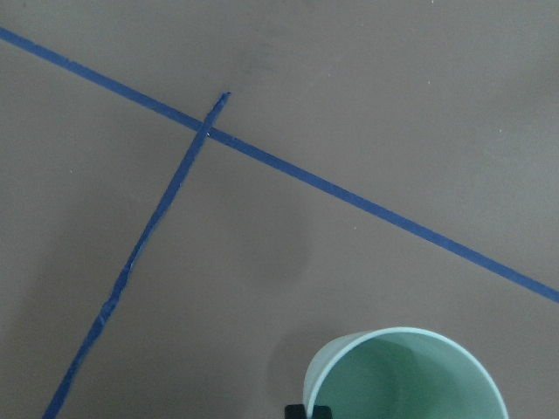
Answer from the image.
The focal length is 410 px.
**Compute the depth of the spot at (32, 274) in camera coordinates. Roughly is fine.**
33 centimetres

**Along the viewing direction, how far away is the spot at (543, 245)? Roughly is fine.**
36 centimetres

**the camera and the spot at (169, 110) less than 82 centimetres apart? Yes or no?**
Yes

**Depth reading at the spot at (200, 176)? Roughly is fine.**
35 centimetres

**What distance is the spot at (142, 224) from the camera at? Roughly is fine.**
34 centimetres

